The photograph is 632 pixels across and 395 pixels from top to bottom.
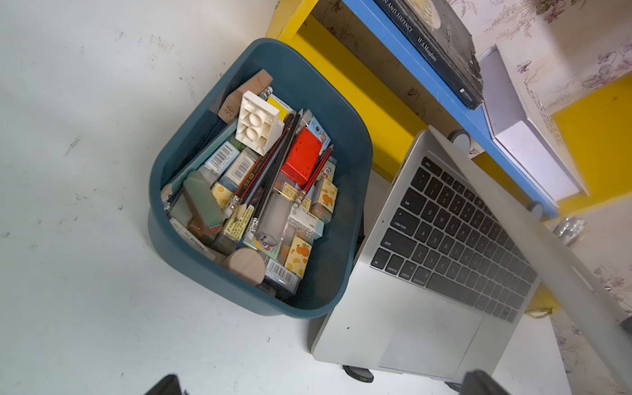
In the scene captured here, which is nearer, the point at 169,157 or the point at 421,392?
the point at 169,157

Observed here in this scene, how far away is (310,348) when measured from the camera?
0.273 m

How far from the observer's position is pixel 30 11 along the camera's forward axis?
248mm

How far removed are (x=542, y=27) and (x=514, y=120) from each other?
0.265 meters

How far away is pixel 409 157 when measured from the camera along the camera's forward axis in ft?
0.797

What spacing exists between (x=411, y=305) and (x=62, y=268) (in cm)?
26.9

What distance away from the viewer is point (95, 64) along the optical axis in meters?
0.260

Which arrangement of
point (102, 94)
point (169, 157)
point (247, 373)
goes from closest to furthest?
point (169, 157)
point (247, 373)
point (102, 94)

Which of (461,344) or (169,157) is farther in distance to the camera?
(461,344)

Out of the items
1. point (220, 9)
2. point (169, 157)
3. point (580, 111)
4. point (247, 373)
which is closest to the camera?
point (169, 157)

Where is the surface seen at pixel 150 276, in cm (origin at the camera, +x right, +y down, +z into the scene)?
(-11.7, 5.3, 21.7)

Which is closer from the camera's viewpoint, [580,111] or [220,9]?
[220,9]

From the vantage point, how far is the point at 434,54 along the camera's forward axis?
1.090 ft

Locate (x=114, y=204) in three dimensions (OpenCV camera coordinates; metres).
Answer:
(-0.143, 0.005, 0.223)

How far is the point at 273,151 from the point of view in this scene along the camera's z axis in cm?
30.7

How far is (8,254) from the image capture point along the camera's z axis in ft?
0.593

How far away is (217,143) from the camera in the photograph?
0.267 m

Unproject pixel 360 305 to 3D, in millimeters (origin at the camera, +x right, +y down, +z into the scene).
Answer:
(40, 89, 261)

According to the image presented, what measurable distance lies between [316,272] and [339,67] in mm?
336

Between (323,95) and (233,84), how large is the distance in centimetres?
11.8

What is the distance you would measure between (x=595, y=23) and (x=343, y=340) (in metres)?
0.642

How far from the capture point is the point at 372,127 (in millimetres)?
487

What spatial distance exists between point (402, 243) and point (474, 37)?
463 mm
